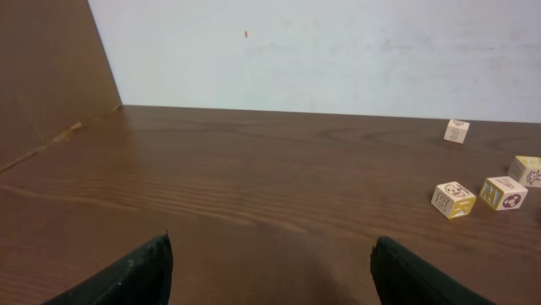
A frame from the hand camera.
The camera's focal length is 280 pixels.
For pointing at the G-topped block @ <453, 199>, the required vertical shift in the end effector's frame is down.
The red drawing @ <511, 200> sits 37.0 centimetres from the gripper's fingertips.
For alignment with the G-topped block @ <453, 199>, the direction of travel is right.
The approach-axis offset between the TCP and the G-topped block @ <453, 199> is 18.8 centimetres.
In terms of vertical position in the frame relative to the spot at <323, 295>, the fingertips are further up.
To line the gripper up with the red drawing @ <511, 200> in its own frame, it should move 28.8 centimetres to the right and 12.2 centimetres down.
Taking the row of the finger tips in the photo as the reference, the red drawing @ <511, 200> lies above it.
